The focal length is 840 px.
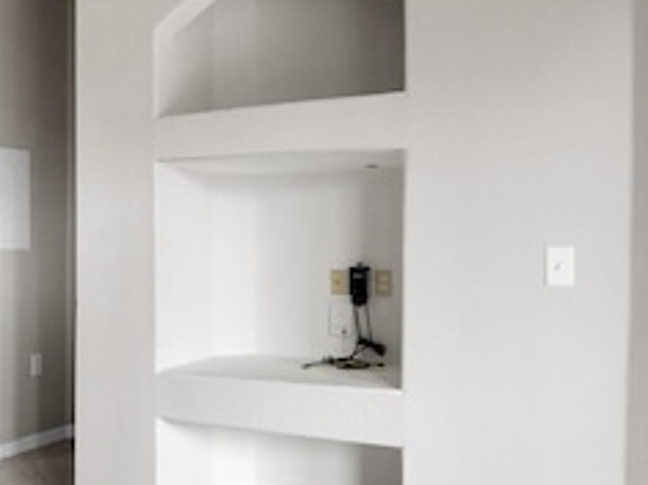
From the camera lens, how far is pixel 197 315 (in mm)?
3559

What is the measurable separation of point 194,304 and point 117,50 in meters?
1.10

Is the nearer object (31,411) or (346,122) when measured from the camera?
(346,122)

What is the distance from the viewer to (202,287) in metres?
3.61

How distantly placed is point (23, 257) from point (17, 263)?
5 centimetres

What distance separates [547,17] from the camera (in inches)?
105

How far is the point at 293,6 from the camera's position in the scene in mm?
3597

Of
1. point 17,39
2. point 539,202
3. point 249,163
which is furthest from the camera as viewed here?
point 17,39

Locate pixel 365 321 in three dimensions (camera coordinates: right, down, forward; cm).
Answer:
(16, 34, 363)

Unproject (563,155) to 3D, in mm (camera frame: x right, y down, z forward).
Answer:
(717, -264, 2634)

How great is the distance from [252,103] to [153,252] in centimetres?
82

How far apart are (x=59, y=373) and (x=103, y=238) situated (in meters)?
1.80

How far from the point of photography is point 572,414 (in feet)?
8.68

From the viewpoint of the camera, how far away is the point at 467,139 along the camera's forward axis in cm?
275

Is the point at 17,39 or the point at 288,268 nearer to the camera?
the point at 288,268

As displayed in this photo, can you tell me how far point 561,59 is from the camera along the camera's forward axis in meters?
2.64

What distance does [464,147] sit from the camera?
2.76 meters

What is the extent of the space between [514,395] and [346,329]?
109 cm

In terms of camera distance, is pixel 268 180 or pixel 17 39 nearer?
pixel 268 180

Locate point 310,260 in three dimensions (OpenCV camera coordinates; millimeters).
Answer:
(-75, 81, 3737)

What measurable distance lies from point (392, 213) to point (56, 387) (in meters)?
2.43

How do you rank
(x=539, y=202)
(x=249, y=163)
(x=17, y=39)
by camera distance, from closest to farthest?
1. (x=539, y=202)
2. (x=249, y=163)
3. (x=17, y=39)

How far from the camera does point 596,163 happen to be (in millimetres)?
2595
